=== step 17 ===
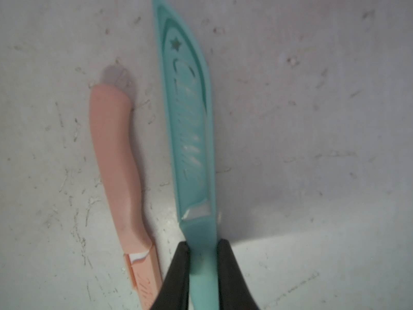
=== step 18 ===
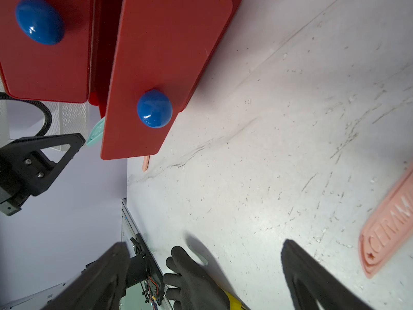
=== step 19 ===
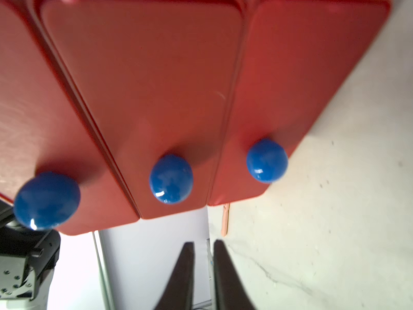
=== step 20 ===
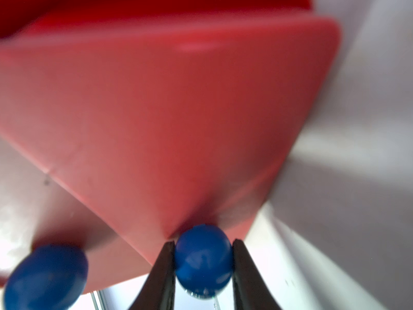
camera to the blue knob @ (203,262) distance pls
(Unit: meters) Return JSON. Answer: {"result_m": 0.073}
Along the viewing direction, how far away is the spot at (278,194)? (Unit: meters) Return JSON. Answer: {"result_m": 0.081}
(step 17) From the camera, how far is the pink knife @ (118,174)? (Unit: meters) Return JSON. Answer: {"result_m": 0.086}
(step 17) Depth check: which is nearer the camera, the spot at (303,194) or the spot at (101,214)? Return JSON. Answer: {"result": "spot at (303,194)"}
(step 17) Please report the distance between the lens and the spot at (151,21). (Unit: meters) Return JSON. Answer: {"result_m": 0.067}
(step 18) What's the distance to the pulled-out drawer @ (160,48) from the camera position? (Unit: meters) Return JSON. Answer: {"result_m": 0.131}
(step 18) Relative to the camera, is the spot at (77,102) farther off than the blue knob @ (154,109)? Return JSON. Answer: {"result": true}
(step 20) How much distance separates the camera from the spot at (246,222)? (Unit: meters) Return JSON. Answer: {"result_m": 0.110}
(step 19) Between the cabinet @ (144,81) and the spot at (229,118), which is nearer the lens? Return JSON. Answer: {"result": "cabinet @ (144,81)"}
